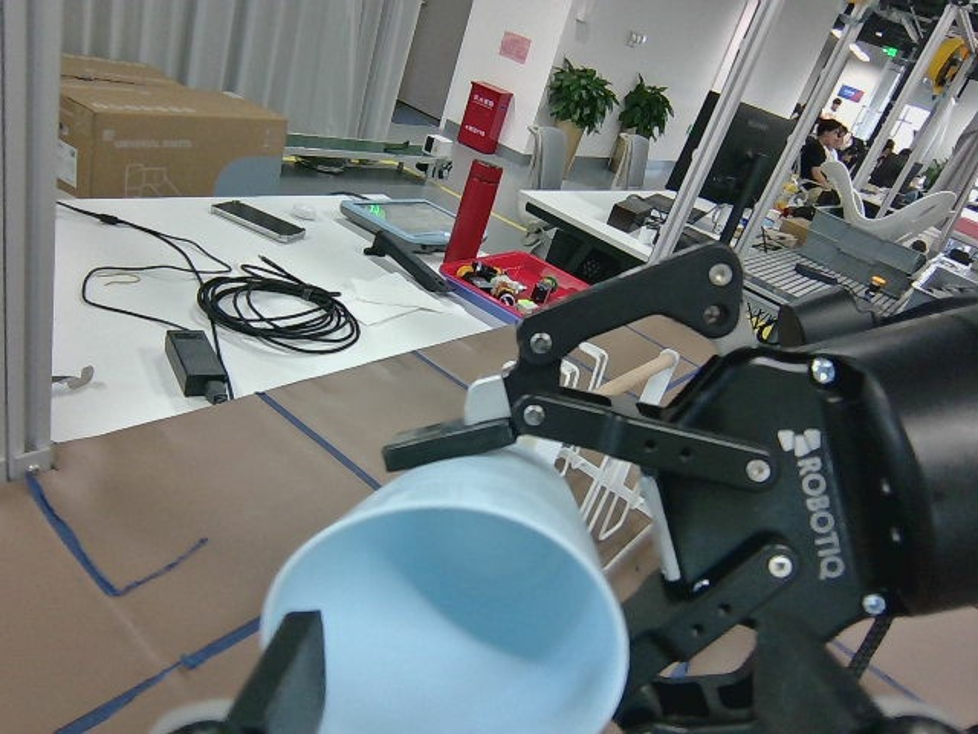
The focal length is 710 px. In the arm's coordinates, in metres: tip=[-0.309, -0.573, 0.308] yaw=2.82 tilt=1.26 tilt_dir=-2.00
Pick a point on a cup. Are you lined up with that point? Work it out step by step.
Cup: pixel (474, 620)
Going straight down, the gripper lands at: (511, 703)
Offset right in the picture ≈ -0.010 m
Offset up in the picture ≈ 0.022 m
Picture right, in the arm's axes = (cos(yaw), sin(yaw)) = (cos(2.82), sin(2.82)) = (-0.949, 0.316)
Picture up, in the arm's axes = (-sin(yaw), cos(yaw)) = (-0.316, -0.949)
Move = offset right * picture right + offset up * picture up = -0.010 * (-0.949, 0.316) + 0.022 * (-0.316, -0.949) = (0.003, -0.024) m
Goal = tip + move = (-0.309, -0.573) + (0.003, -0.024) = (-0.306, -0.597) m
Length of the move = sqrt(0.003^2 + (-0.024)^2) = 0.024 m
Lined up (within 0.02 m)? 0.024 >= 0.02, so no
